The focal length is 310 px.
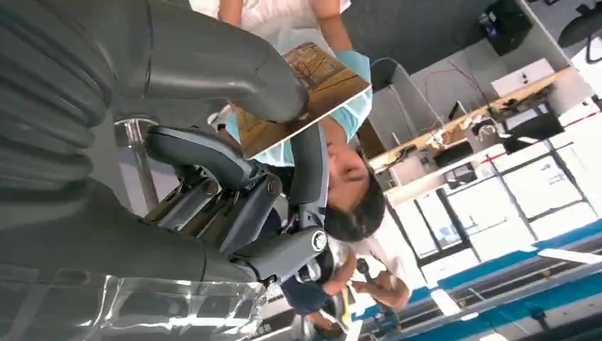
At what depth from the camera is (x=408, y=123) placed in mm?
2855

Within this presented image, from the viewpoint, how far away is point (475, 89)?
2.550 m

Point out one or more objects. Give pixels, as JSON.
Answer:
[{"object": "brown card", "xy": [329, 92]}]

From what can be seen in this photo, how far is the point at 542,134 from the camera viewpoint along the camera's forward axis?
2.370m

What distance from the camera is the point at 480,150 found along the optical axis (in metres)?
2.595

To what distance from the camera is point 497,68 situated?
2465 mm

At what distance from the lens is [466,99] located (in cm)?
257.7

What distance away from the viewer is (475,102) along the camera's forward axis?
8.351 feet
